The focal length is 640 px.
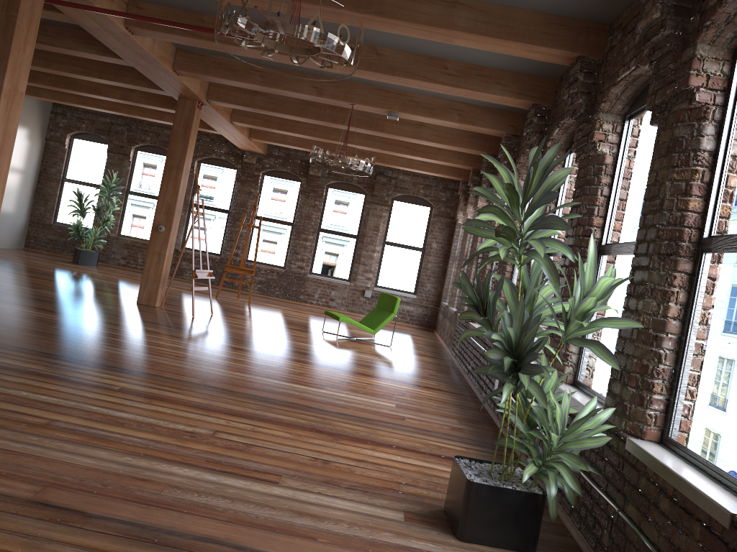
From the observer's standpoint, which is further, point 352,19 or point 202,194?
point 202,194

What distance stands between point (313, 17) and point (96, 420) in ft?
8.98

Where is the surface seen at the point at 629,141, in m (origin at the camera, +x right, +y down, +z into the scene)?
(1.87, -0.75, 4.57)

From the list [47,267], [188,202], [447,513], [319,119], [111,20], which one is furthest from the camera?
[188,202]

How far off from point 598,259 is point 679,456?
192 cm

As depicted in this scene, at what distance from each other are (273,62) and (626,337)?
2582mm

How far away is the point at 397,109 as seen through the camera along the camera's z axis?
25.5ft

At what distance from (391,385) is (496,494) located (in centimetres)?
371

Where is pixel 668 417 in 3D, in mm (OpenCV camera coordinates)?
(1474, 844, 3135)

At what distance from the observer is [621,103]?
4.57 m

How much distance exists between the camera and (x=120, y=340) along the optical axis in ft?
21.2

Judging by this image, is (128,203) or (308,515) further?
(128,203)

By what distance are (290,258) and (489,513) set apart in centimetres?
1121

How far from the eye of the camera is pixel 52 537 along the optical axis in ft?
8.18

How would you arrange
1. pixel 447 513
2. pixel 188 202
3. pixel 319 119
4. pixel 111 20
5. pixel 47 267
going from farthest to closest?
pixel 188 202
pixel 47 267
pixel 319 119
pixel 111 20
pixel 447 513

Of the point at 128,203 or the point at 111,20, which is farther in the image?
the point at 128,203

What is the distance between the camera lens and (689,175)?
321 centimetres

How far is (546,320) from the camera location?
12.0 feet

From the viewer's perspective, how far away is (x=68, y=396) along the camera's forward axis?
14.1 ft

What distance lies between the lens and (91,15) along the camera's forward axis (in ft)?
20.1

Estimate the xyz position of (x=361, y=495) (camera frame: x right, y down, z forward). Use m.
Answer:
(-0.04, 1.39, 3.57)

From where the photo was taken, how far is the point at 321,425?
4.80 m

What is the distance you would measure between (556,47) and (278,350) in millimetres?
4721
